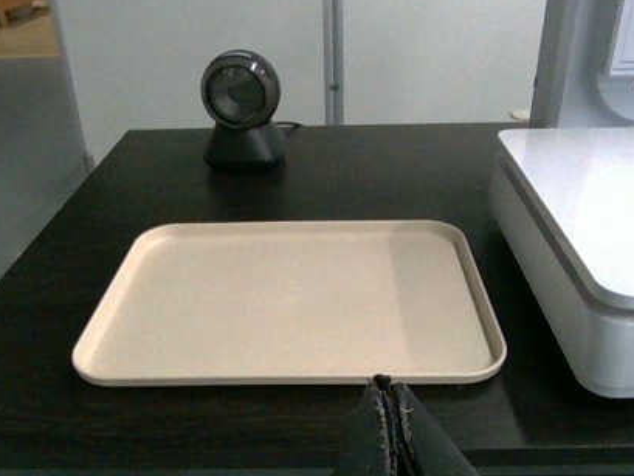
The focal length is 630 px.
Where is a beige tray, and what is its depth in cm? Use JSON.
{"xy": [268, 303], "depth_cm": 50.3}
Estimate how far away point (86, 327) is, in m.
0.457
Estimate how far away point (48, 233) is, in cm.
62.3
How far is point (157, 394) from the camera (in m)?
0.418
